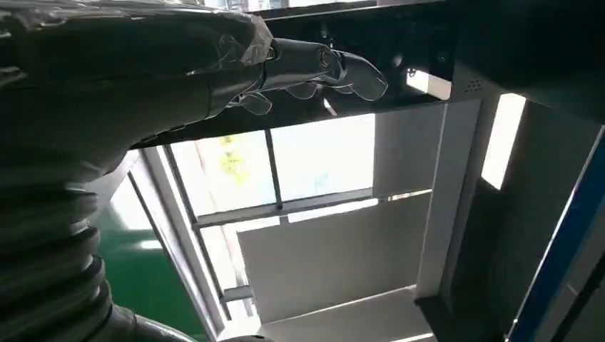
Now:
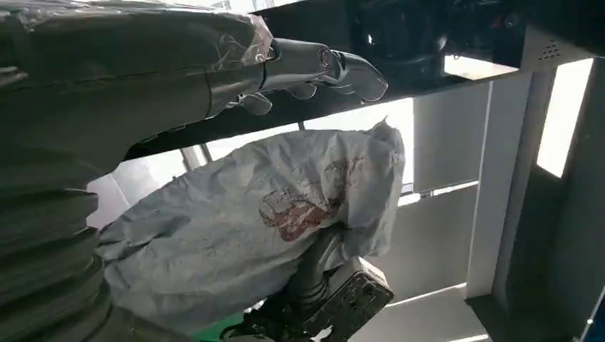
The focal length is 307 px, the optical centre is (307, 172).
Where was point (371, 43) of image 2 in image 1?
hidden
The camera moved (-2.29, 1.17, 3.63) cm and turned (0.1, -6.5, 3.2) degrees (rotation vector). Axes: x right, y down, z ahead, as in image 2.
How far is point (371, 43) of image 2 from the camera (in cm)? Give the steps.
In image 1: hidden, so can't triangulate
Depth: about 39.6 cm
